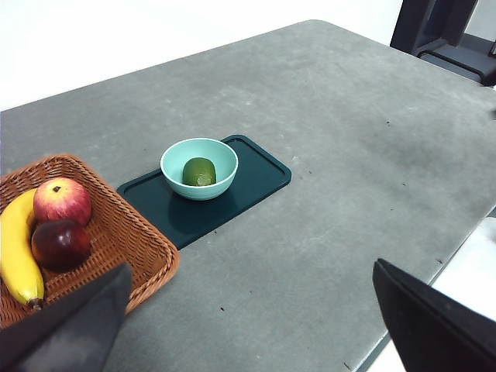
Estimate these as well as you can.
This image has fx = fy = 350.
From the hand's current position, the banana at (16, 249) is to the left.
The left-right offset of the red-orange fruit at (62, 200) with respect to the end effector is 25 cm to the left.
The approach-axis offset between the TCP and the banana at (16, 249) is 27 cm.
Counting only the direction the gripper points, the red-orange fruit at (62, 200) is ahead of the jaw tips by 32 cm.
